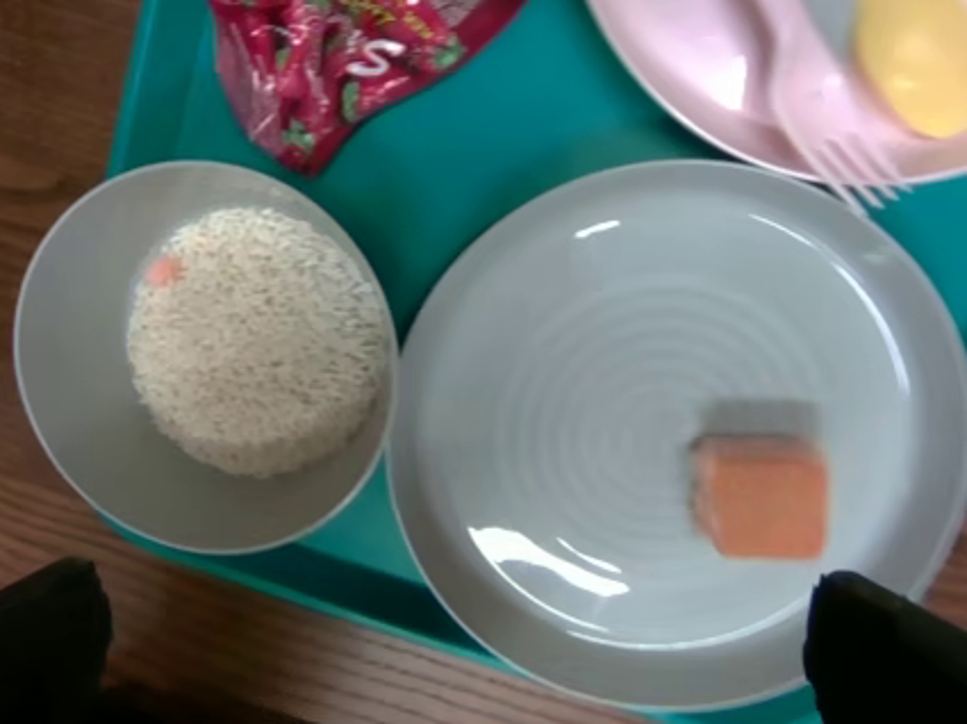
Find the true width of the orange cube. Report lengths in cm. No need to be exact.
4

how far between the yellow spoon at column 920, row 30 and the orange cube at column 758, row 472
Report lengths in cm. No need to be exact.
14

